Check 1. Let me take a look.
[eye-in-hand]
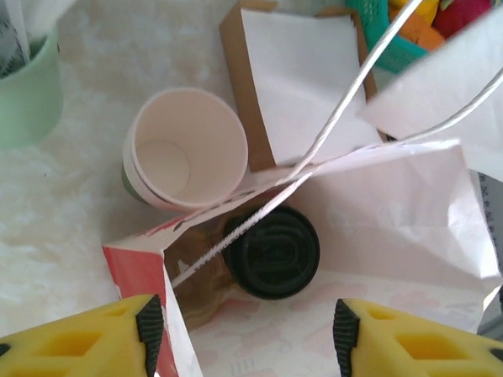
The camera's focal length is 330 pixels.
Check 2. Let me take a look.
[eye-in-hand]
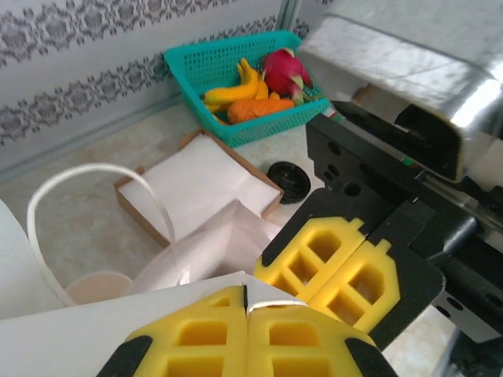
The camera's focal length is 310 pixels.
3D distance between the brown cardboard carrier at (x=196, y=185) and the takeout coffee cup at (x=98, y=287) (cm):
26.7
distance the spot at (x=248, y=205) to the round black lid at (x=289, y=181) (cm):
11.8
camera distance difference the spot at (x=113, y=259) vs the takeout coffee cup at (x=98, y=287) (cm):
16.9
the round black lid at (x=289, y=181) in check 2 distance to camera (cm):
62.1
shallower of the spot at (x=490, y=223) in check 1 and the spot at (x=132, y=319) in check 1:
spot at (x=132, y=319) in check 1
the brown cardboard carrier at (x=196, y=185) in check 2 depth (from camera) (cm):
55.4
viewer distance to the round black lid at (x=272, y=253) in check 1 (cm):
30.1
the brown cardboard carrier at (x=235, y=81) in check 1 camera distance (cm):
43.1
